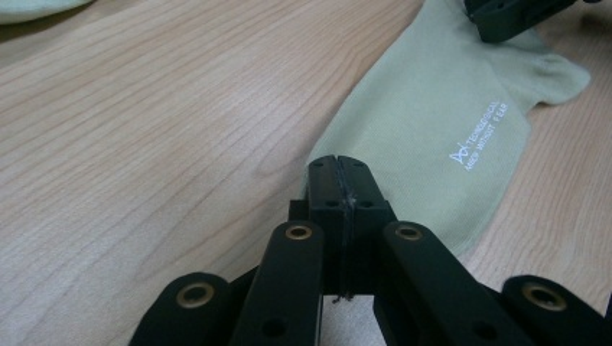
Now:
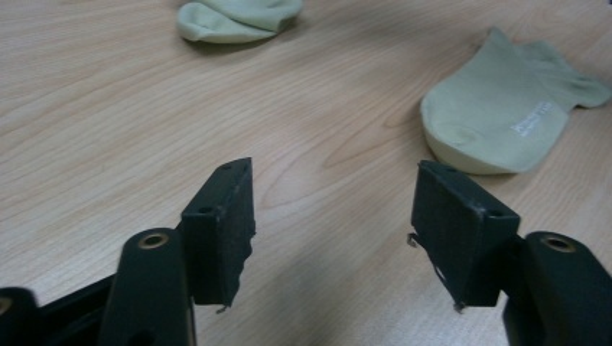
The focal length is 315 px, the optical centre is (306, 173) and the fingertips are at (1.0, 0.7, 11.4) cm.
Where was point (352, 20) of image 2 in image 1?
out of view
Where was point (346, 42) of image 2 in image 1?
[215, 10]
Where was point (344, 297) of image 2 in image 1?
out of view
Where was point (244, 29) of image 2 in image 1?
out of view
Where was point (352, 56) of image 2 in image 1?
[223, 37]
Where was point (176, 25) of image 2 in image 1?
out of view
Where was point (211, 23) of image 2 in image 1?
out of view
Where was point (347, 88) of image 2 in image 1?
[205, 101]
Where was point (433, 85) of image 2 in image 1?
[346, 89]
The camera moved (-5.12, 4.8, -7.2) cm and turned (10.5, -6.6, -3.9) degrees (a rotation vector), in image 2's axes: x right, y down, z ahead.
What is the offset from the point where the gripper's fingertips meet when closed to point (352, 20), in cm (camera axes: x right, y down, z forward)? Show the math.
Match in image 1: out of view, so can't triangulate
Depth ≈ 26.4 cm
Right of the camera = (x − centre x) × depth / focal length = (352 − 306) × 26.4 / 315 = 3.9 cm
Down from the camera = (y − centre y) × depth / focal length = (20 − 173) × 26.4 / 315 = -12.8 cm
From the fingertips = (right, down, depth) − fingertips = (3.9, -12.8, 26.4) − (1.0, 0.7, 11.4) = (2.9, -13.5, 15.0) cm
Would the fingertips close on that exact spot? no
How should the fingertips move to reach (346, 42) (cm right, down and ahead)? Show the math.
Match in image 1: (215, 10)
Lens distortion: small
Corrected for the turn = (215, 10) rotated by (-10.5, 6.6, 3.9) degrees = (267, 76)
Parallax in x = 267 − 346 = -79 px
Pixels from centre = 267 − 306 = -39 px
Depth = (focal length × move right − pixels from centre × move ahead) / parallax = (315 × (-5.12) − (-39) × (-7.2)) / (-79) = (-1612.8 − 280.8) / (-79) = -1893.6 / (-79) = 24.0 cm
Right of the camera = (x − centre x) × depth / focal length = (346 − 306) × 24.0 / 315 = 3.0 cm
Down from the camera = (y − centre y) × depth / focal length = (42 − 173) × 24.0 / 315 = -10.0 cm
From the fingertips = (right, down, depth) − fingertips = (3.0, -10.0, 24.0) − (1.0, 0.7, 11.4) = (2.0, -10.7, 12.6) cm
Would the fingertips close on that exact spot? no
